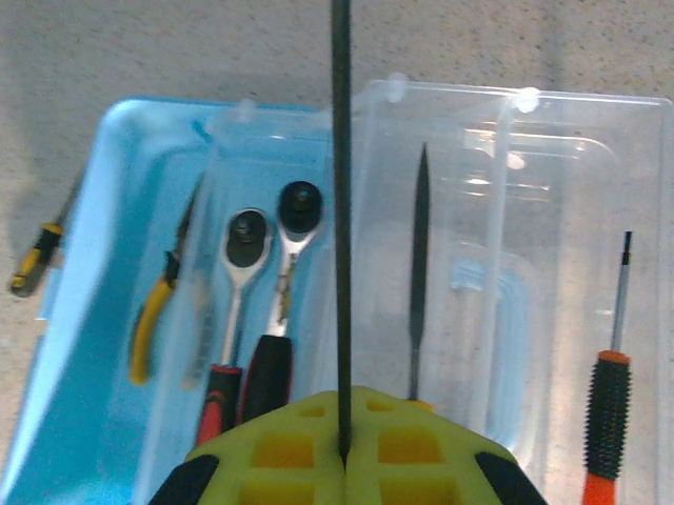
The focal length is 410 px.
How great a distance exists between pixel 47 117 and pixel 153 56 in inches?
4.20

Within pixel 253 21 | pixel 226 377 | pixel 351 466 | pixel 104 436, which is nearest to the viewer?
pixel 351 466

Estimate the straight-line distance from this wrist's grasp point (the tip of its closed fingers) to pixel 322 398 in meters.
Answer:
0.012

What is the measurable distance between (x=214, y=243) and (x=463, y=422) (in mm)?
215

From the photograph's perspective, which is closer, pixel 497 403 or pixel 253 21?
pixel 497 403

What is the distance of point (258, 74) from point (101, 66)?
14.6 cm

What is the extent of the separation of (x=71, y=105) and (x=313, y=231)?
0.944 ft

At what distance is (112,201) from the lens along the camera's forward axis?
0.277 meters

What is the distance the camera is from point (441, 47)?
0.323 meters

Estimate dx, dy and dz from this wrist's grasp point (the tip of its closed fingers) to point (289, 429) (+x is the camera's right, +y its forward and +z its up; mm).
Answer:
(-10, -22, 5)

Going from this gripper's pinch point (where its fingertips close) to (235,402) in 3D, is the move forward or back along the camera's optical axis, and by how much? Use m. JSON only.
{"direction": "forward", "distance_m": 0.110}

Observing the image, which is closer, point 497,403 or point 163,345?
point 497,403

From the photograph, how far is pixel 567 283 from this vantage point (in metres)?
0.278

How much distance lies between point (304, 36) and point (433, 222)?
19.0cm

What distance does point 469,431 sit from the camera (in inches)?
2.73

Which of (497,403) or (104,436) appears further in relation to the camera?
(104,436)

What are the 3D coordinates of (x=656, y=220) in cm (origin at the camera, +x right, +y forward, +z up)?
(21.7, 27.8, 2.5)

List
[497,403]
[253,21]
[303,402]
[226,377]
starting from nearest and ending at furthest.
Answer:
[303,402] → [226,377] → [497,403] → [253,21]

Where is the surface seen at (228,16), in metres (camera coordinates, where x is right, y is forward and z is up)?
(-0.096, 0.354, 0.209)

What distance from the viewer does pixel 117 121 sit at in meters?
0.268

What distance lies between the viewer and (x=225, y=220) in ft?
1.022

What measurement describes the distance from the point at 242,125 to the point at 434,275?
0.527 ft

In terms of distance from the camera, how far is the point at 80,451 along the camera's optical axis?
0.897ft

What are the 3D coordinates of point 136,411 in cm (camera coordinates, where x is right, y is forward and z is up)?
(-14.5, 29.2, -11.1)

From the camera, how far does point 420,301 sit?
17.7 cm

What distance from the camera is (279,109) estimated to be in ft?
0.741

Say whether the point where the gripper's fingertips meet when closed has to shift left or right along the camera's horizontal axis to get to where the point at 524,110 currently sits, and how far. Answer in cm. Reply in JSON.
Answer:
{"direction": "right", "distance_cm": 8.0}
